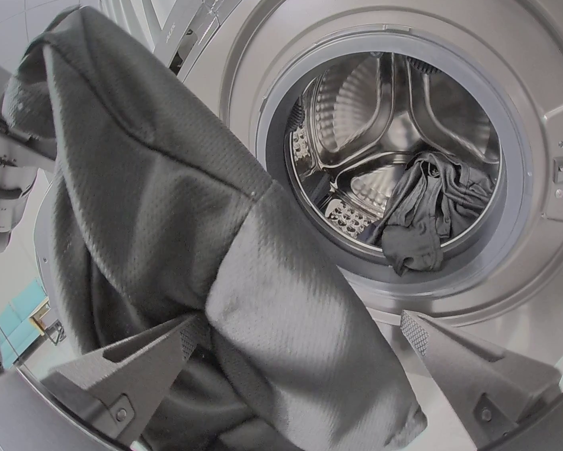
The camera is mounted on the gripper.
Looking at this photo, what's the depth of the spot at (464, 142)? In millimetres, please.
Around 290 mm.

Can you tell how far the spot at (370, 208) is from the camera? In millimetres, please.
Roughly 537 mm from the viewpoint.

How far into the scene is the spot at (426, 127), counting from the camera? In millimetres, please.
The depth is 321 mm.

